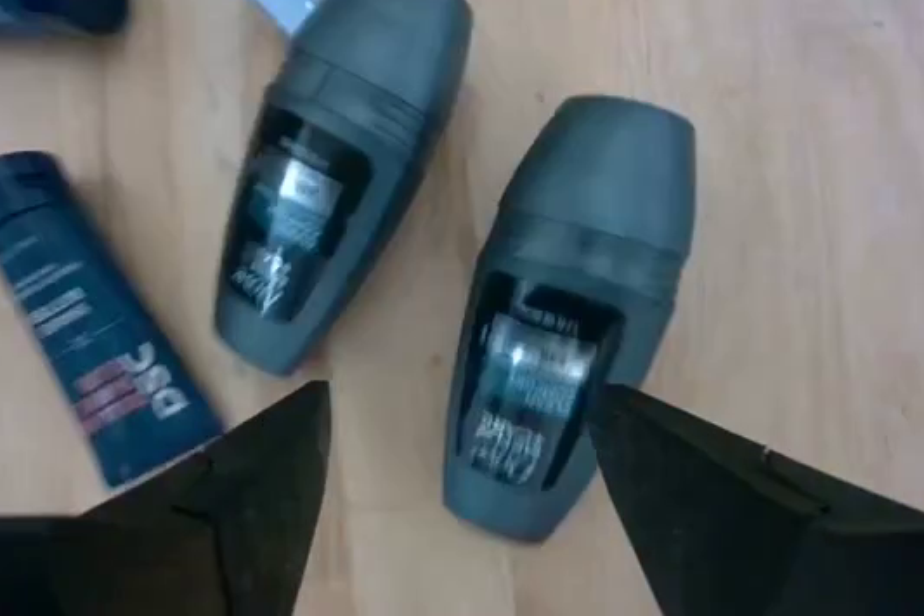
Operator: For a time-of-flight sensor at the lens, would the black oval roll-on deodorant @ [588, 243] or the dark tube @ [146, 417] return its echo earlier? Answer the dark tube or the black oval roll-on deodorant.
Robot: the black oval roll-on deodorant
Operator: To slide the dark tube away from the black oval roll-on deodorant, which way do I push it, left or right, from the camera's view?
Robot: left
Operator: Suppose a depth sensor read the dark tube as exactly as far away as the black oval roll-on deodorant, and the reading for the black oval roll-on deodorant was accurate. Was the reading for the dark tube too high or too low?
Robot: too low
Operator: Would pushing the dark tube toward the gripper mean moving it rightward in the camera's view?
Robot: yes
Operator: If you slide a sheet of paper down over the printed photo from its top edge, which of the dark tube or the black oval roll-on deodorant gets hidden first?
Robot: the black oval roll-on deodorant
